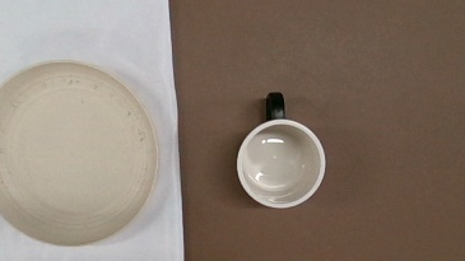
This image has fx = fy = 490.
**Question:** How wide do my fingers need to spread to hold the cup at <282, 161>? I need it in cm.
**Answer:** around 10.3 centimeters

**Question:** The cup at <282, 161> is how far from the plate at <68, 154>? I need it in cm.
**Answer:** around 26.6 centimeters

